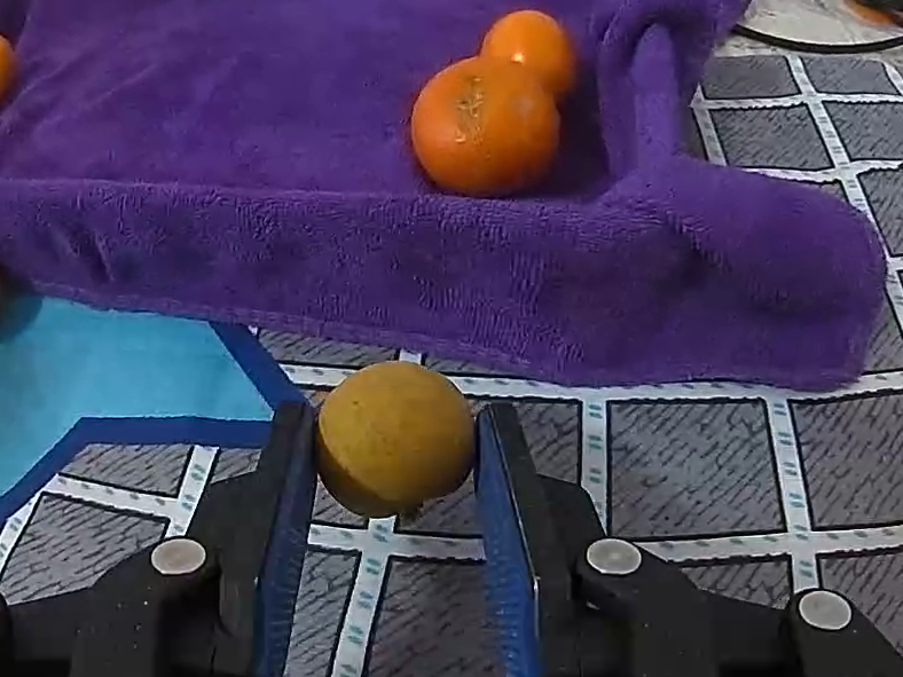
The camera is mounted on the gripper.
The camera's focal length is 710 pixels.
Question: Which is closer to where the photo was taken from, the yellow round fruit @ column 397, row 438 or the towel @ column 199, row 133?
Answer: the yellow round fruit

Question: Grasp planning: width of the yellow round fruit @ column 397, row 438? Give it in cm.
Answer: about 2.5 centimetres

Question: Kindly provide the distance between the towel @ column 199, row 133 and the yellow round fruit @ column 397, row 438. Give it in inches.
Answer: about 6.5 inches

